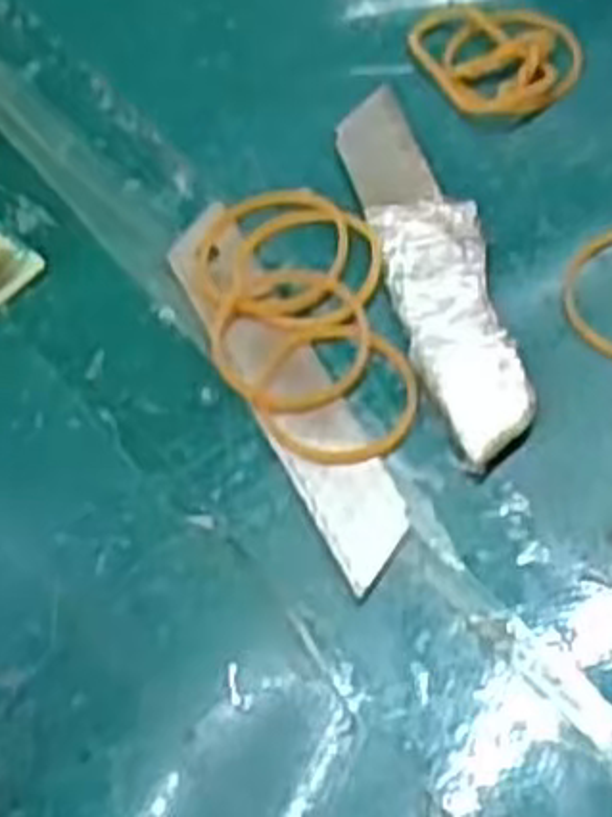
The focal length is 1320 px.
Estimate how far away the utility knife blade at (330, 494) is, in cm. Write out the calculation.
Edge pixels: (196, 218), (387, 564)
Real size ≈ 8.2 cm
Apparent size = √((387 − 196)² + (564 − 218)²) = 395 px
Depth = focal length × real size ÷ apparent size = 1320 × 8.2 ÷ 395 = 27.4 cm
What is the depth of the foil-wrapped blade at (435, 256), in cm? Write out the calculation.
Edge pixels: (375, 89), (505, 451)
Real size ≈ 8.2 cm
Apparent size = √((505 − 375)² + (451 − 89)²) = 385 px
Depth = focal length × real size ÷ apparent size = 1320 × 8.2 ÷ 385 = 28.1 cm
